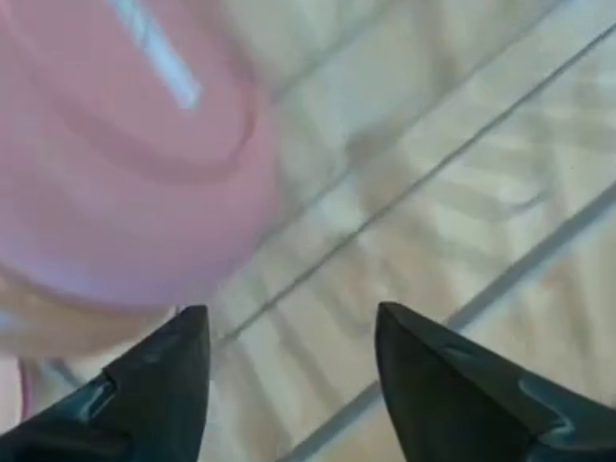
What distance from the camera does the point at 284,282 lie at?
1.092 ft

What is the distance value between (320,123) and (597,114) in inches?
7.56

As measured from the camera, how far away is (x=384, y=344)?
103 millimetres

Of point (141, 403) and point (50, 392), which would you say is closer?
point (141, 403)

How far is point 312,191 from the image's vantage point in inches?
12.88

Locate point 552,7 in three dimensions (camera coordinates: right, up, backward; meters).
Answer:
(0.152, 0.140, -0.349)

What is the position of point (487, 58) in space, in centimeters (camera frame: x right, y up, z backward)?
(11.0, 10.8, -34.4)

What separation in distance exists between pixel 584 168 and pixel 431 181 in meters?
0.11

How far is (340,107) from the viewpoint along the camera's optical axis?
32.3 centimetres

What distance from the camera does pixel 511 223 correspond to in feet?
1.22

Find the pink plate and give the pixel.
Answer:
[36,135]

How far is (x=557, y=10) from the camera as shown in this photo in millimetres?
350

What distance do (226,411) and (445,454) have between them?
282 millimetres

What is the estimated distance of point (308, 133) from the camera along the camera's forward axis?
32.0cm

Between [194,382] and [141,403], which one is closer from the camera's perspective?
[141,403]

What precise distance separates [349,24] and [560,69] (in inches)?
5.75

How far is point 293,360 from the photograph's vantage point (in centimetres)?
34.5

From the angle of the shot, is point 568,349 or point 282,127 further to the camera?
point 568,349
